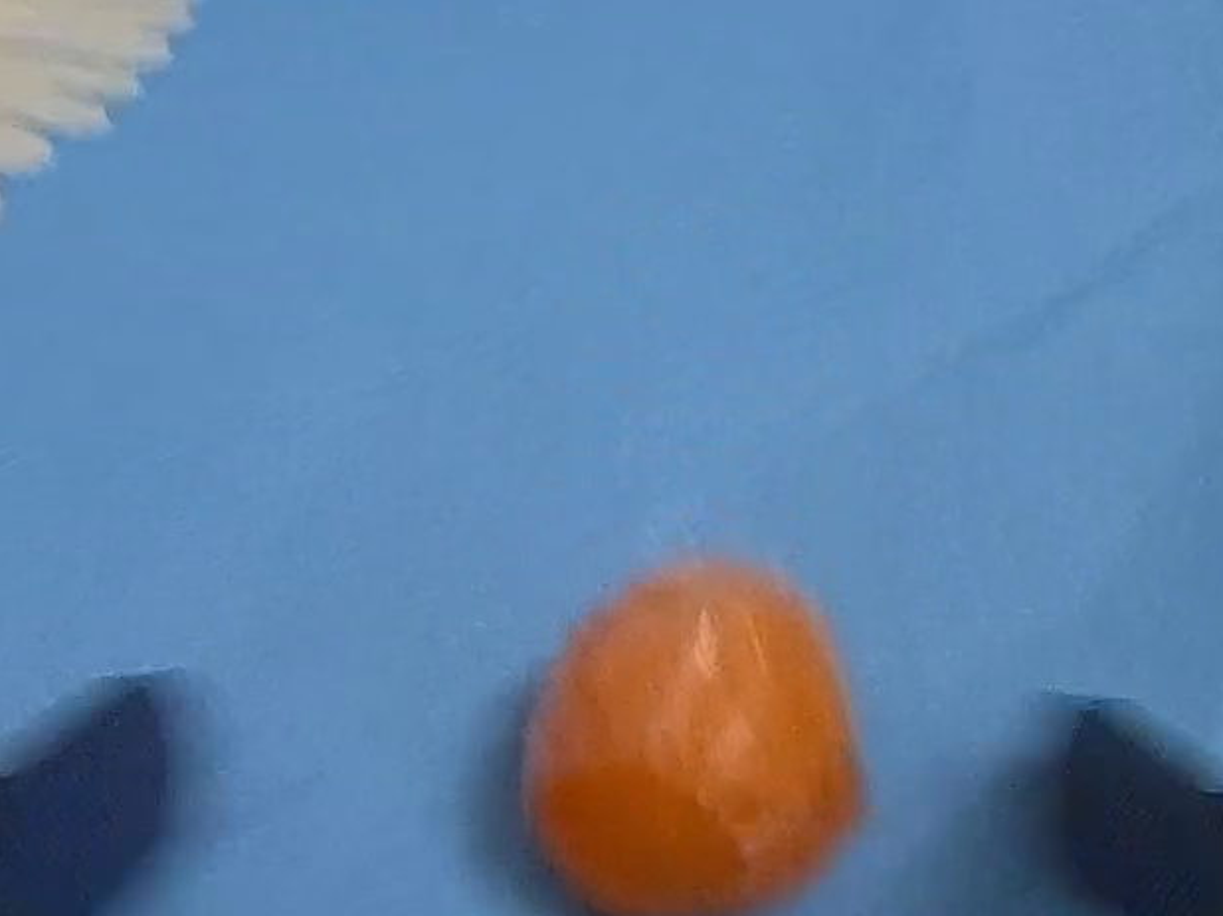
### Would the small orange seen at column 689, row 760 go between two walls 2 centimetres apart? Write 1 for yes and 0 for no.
0

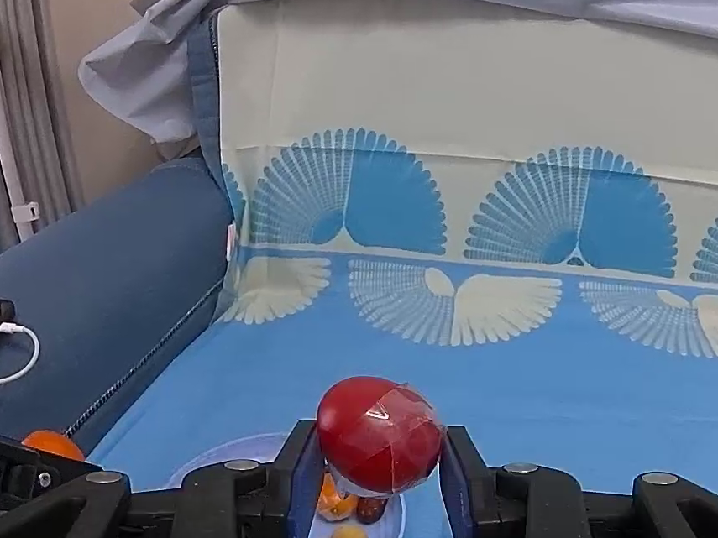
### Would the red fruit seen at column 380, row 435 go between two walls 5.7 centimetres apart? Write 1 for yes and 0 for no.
1

